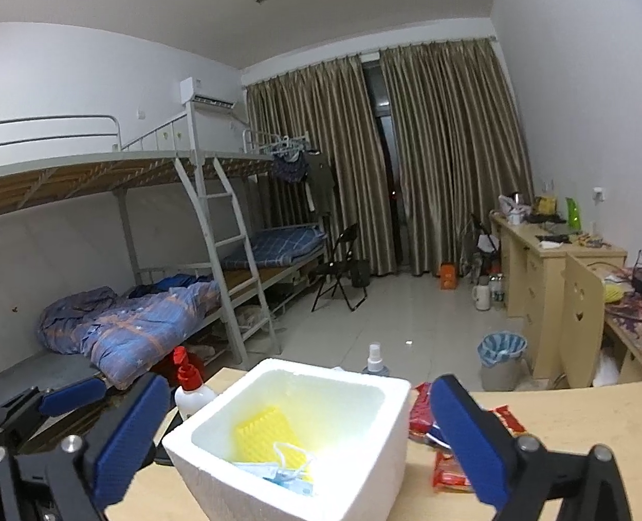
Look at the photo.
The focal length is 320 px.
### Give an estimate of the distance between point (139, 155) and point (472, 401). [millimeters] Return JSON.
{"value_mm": 1805}

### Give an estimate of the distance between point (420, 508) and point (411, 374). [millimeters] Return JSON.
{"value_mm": 1578}

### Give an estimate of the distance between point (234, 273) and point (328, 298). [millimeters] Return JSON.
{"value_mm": 1066}

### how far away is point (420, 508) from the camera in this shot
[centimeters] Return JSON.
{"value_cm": 26.5}

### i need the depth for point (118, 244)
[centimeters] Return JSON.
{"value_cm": 221.5}

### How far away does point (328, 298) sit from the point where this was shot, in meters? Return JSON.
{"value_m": 3.267}

